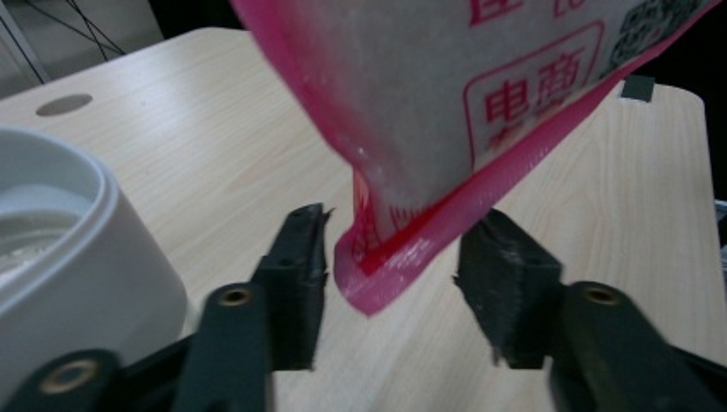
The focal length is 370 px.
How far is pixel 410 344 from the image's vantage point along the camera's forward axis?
6.15 inches

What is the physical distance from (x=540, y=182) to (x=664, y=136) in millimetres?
112

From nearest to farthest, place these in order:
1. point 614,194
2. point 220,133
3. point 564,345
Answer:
1. point 564,345
2. point 614,194
3. point 220,133

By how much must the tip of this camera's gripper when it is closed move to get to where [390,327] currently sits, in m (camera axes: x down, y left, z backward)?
(0.045, -0.002, -0.049)

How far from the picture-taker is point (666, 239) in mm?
191

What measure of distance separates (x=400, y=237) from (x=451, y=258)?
0.12 metres

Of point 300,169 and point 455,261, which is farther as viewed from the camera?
point 300,169

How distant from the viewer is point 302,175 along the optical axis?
0.25m

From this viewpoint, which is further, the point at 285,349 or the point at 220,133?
the point at 220,133

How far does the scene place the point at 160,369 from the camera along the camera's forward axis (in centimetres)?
6.3

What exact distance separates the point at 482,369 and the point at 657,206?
14.9cm

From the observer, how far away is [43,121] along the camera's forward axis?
1.110 feet

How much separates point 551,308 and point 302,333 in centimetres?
5.1

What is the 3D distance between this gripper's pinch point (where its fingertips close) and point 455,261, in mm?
85

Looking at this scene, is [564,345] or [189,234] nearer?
[564,345]

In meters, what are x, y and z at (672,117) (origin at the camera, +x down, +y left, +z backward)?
(-0.067, -0.234, -0.280)

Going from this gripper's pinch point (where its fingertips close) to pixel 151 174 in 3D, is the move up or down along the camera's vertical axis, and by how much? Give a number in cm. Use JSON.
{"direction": "up", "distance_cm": 3.0}

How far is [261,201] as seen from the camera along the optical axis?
0.23 metres

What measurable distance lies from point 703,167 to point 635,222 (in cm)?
8.2

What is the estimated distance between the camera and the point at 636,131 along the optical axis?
26.8 centimetres

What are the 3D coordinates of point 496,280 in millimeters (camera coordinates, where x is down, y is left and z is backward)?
(16, -29, -81)

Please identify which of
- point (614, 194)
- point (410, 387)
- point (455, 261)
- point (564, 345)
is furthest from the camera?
point (614, 194)

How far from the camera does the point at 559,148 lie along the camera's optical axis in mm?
258

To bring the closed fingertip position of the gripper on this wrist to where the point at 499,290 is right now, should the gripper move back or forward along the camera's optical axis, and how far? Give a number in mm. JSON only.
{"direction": "back", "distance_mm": 33}

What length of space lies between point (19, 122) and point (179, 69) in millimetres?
155

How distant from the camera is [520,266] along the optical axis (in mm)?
72

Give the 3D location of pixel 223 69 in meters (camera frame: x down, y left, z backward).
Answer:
(-0.152, 0.156, -0.413)
